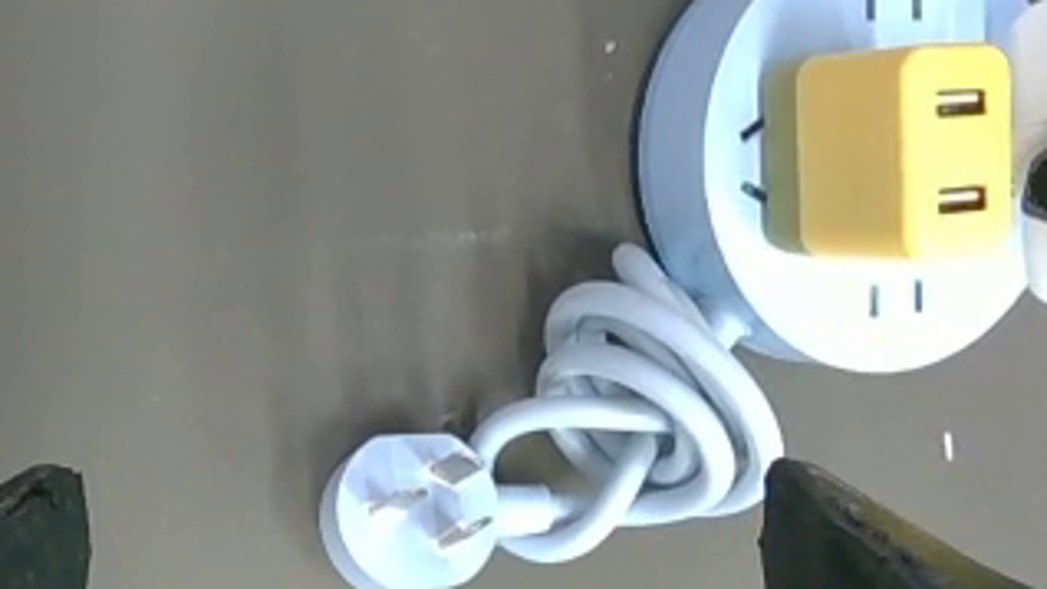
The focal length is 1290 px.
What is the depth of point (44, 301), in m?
0.265
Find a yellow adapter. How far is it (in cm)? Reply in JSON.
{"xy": [880, 139], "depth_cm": 24.1}
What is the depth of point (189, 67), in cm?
26.7
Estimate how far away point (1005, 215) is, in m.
0.243
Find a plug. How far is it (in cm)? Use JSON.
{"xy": [413, 495], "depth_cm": 27.3}
